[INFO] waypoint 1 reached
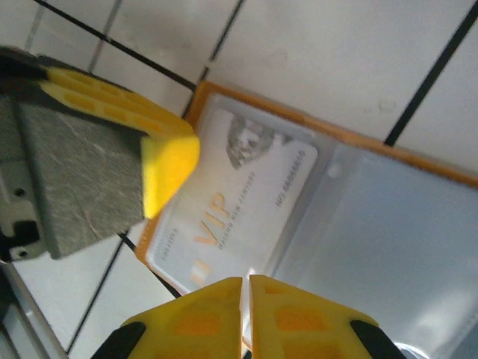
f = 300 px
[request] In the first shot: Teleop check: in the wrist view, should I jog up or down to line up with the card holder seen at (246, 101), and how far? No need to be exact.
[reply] up by 4 cm
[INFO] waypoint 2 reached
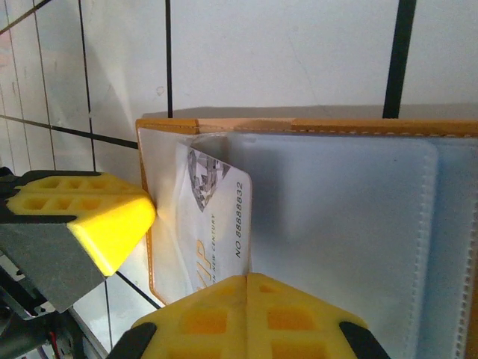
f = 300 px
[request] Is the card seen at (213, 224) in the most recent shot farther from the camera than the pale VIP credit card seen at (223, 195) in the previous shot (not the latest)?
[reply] no
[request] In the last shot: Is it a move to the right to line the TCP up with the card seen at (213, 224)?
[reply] no
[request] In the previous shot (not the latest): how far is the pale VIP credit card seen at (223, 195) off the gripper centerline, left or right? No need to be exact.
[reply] left by 1 cm
